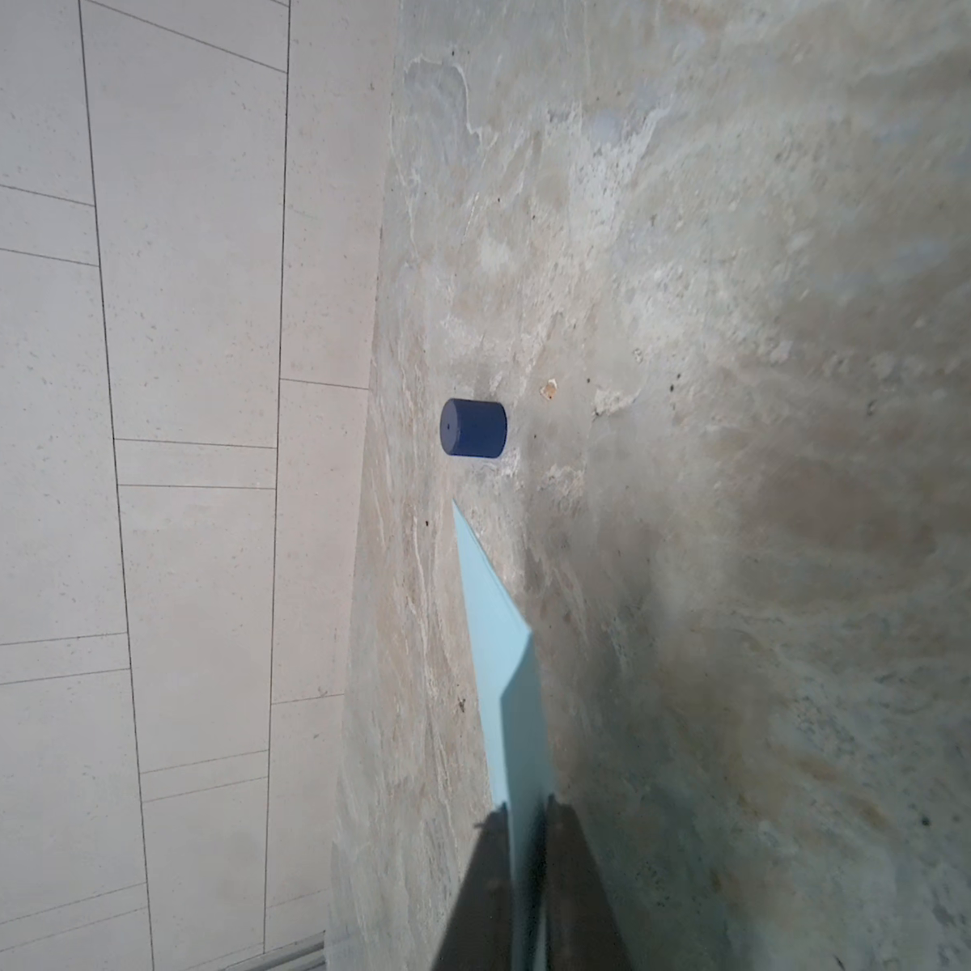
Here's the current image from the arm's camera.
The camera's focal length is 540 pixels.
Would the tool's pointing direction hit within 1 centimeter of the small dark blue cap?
No.
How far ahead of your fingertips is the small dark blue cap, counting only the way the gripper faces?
18.2 centimeters.
